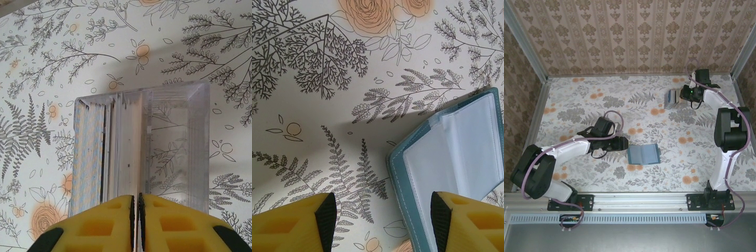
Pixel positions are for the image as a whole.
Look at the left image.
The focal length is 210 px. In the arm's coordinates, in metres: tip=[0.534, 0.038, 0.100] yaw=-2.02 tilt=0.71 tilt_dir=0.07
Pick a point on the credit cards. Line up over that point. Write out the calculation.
Credit cards: pixel (90, 152)
Where the gripper would land: (175, 183)
Offset right in the image ≈ -0.051 m
Offset up in the image ≈ 0.025 m
Image right, in the arm's axes = (cos(yaw), sin(yaw)) = (cos(-2.02), sin(-2.02)) = (-0.434, -0.901)
Image up, in the arm's axes = (-sin(yaw), cos(yaw)) = (0.901, -0.434)
Move = offset right · image right + offset up · image up = -0.051 · (-0.434, -0.901) + 0.025 · (0.901, -0.434) = (0.045, 0.035) m
Goal = tip + move = (0.534, 0.038) + (0.045, 0.035) = (0.579, 0.073) m
Length of the move = √(0.045² + 0.035²) = 0.057 m
Lined up already (within 0.02 m)? 0.057 ≥ 0.02, so no
